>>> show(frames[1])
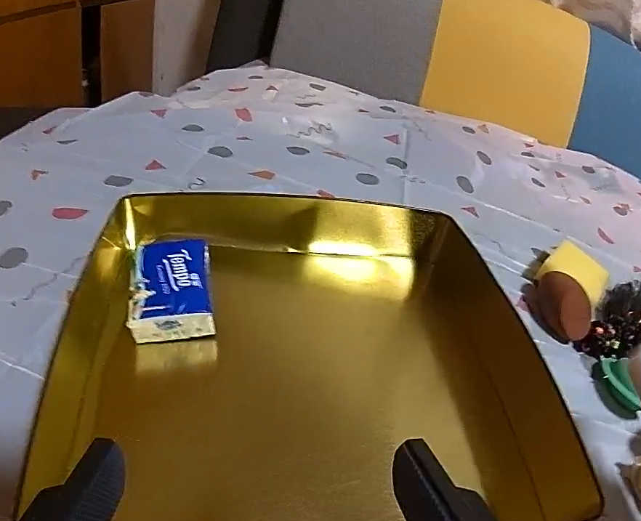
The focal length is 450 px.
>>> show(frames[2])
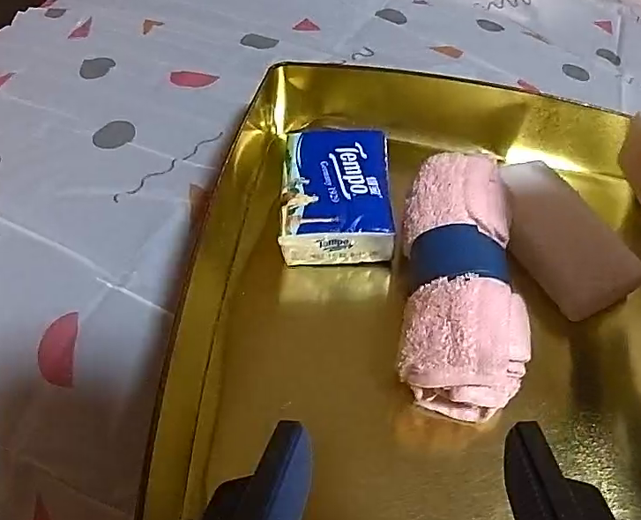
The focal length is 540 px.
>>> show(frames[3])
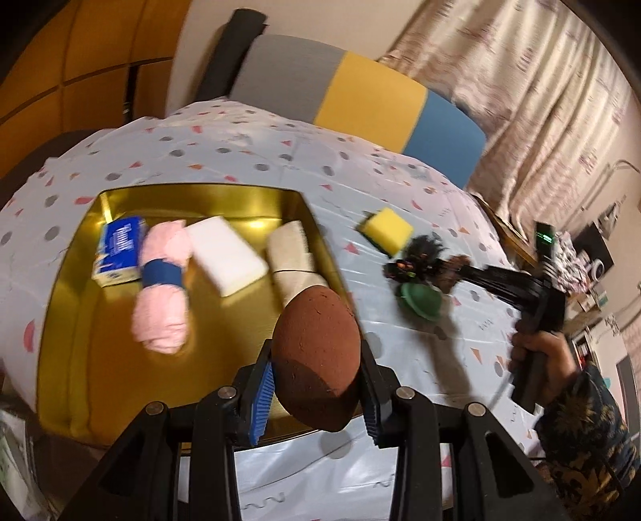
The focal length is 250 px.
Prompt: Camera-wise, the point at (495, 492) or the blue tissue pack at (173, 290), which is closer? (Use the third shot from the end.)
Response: point at (495, 492)

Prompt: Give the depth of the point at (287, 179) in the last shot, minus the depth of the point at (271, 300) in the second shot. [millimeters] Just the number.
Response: 176

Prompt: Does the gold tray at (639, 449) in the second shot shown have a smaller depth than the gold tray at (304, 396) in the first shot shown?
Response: yes

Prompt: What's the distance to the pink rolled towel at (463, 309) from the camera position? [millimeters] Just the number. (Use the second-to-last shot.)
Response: 202

